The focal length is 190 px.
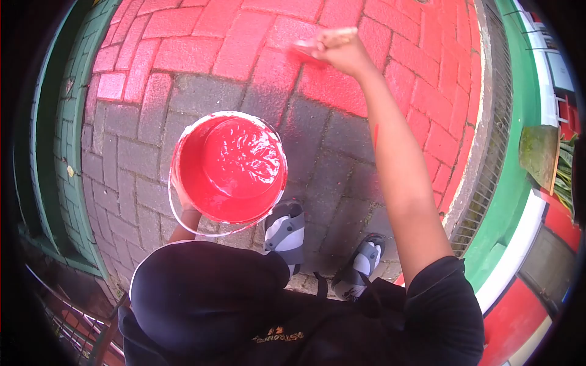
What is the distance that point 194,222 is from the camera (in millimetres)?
412

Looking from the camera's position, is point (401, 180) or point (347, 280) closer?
point (401, 180)

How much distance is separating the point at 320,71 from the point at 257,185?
310 mm

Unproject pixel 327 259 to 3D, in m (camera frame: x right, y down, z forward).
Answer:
(0.091, 0.257, 0.581)

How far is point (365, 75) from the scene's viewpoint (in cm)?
25.9

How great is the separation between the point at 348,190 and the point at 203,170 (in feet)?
1.213

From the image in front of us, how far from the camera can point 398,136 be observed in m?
0.253

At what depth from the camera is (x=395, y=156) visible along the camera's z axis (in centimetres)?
26.0

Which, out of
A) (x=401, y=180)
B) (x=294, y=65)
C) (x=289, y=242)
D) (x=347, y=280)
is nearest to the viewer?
(x=401, y=180)

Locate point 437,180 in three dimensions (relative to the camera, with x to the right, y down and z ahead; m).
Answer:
(0.483, -0.006, 0.534)

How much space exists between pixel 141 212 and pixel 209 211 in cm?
42.9

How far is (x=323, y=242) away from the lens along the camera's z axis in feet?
1.836

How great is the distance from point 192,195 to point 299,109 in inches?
11.95

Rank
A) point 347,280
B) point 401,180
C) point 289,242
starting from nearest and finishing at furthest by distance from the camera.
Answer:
point 401,180 → point 289,242 → point 347,280

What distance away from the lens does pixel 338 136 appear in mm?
457

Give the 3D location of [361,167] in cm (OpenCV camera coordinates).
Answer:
(16.6, -3.8, 48.9)

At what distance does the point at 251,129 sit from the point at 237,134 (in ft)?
0.097

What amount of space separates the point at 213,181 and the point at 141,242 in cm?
51.5

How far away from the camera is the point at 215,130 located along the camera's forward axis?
33.7cm

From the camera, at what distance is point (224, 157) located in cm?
35.8

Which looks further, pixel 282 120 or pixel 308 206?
pixel 308 206

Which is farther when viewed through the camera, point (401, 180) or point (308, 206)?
point (308, 206)

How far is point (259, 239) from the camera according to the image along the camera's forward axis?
52.9 centimetres
